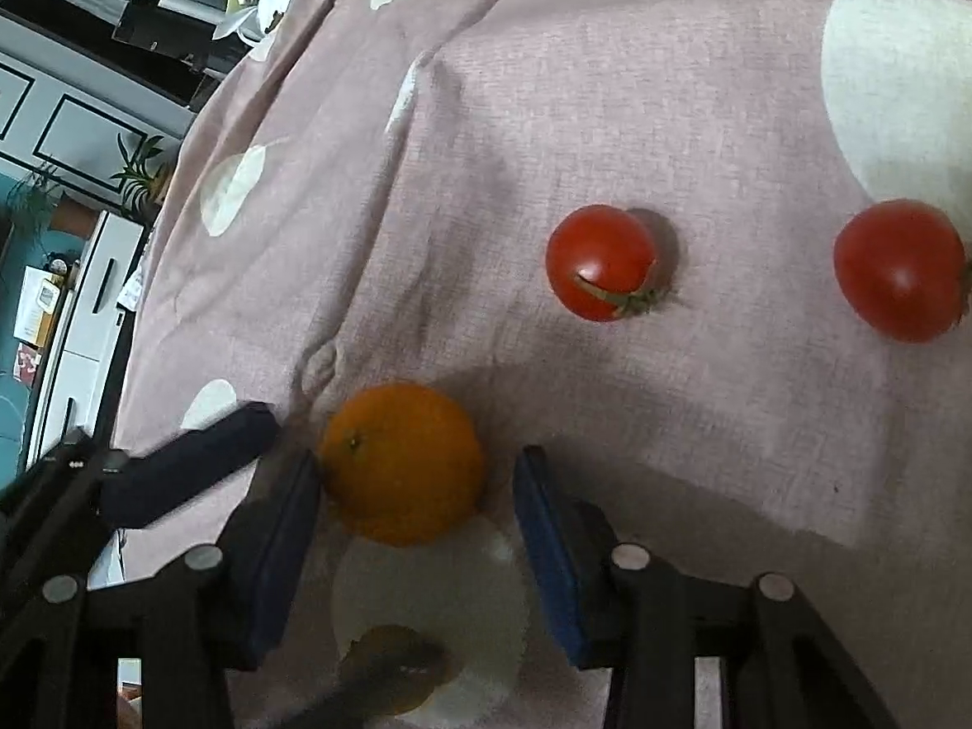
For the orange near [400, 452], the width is 38 mm.
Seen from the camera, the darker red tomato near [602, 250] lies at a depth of 106 mm.
